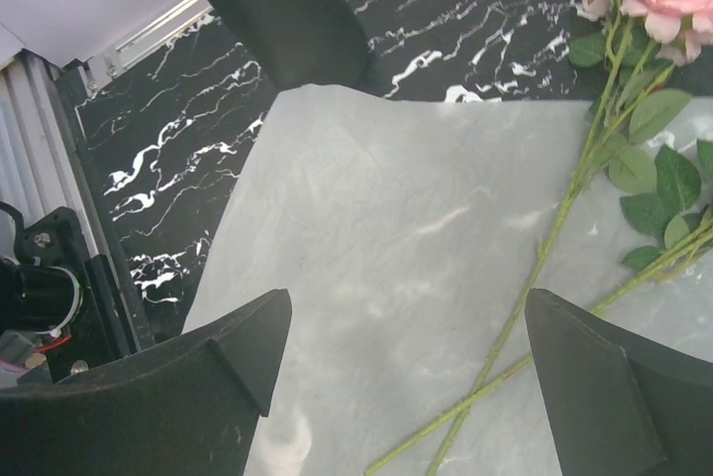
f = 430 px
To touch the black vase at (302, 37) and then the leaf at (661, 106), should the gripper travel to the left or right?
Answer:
right
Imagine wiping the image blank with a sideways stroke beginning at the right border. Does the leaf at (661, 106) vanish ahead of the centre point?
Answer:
yes
